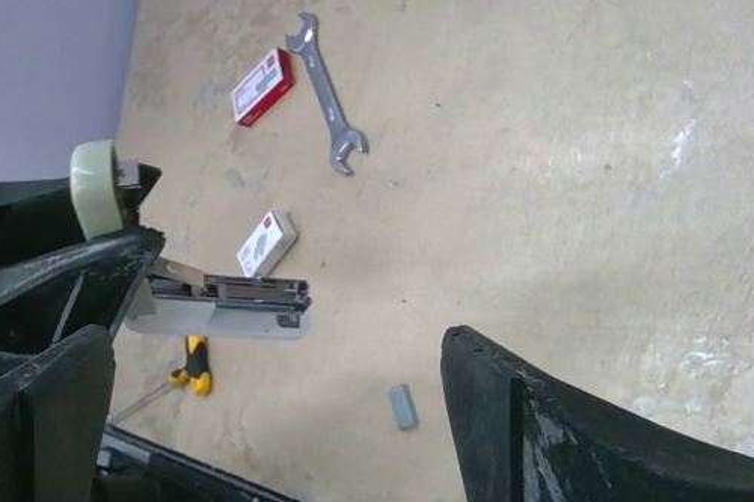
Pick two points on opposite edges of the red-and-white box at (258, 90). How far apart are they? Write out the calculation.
Actual size ≈ 7.2 cm
Edge pixels: (234, 115), (289, 61)
Size in the image = √((289 − 234)² + (115 − 61)²) = 77 px
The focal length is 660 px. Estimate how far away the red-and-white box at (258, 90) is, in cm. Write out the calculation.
Distance from the camera = focal length × actual size ÷ size in the image = 660 × 7.2 ÷ 77 = 61.7 cm
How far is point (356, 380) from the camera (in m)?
0.46
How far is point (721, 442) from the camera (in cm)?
28.3
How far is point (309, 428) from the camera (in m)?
0.48
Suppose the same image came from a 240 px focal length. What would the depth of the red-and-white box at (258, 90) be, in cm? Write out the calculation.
Distance from the camera = focal length × actual size ÷ size in the image = 240 × 7.2 ÷ 77 = 22.4 cm
